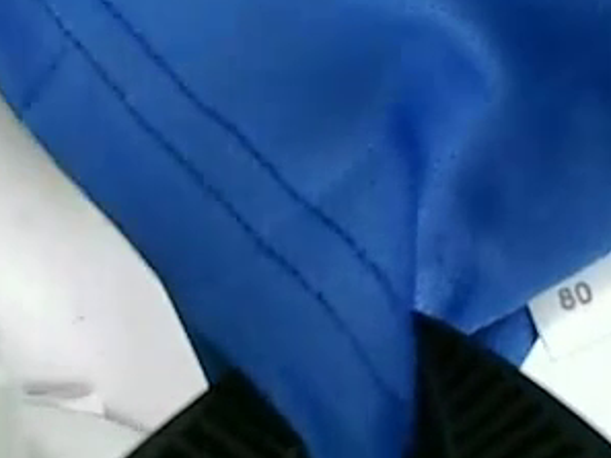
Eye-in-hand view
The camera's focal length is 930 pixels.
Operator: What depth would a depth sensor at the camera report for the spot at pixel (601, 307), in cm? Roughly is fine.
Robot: 20 centimeters
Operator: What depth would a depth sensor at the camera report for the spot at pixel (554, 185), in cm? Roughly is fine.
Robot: 18 centimeters
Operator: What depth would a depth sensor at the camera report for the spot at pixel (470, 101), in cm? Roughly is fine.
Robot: 17 centimeters
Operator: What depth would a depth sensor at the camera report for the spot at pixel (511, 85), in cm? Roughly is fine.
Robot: 17 centimeters
